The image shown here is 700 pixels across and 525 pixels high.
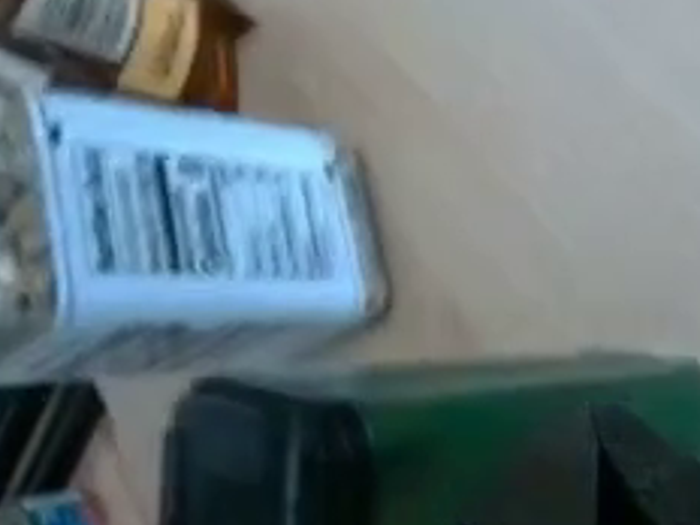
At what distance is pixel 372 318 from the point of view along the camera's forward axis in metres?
0.205

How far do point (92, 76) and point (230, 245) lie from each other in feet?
0.222

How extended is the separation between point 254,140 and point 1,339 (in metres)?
0.060

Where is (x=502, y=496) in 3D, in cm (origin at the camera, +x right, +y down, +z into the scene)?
(1.3, 1.9, 7.9)

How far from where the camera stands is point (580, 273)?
0.558ft

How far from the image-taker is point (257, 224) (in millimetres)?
185

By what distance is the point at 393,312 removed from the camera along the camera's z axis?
0.207 meters

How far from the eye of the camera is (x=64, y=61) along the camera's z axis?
0.220m

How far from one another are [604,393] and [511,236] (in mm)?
50

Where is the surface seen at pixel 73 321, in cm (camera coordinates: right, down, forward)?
(-4.3, 0.9, 16.2)

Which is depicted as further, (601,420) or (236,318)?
(236,318)

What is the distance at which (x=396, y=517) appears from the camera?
0.120 metres

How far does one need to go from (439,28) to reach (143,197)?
0.069m

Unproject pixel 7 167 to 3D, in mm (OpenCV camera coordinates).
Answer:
(-51, -14, 157)

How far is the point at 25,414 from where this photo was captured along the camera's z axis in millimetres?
636

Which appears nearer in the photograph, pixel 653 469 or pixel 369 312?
pixel 653 469

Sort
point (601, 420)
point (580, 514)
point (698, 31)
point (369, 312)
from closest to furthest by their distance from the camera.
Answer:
point (580, 514) < point (601, 420) < point (698, 31) < point (369, 312)

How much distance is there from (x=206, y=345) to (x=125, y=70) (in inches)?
2.88

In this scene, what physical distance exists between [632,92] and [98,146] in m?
0.090

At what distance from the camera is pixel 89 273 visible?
16.1 cm

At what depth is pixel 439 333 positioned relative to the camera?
0.197 m

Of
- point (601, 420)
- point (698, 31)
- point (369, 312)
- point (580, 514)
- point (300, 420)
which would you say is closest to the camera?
point (580, 514)

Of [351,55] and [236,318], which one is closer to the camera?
[236,318]
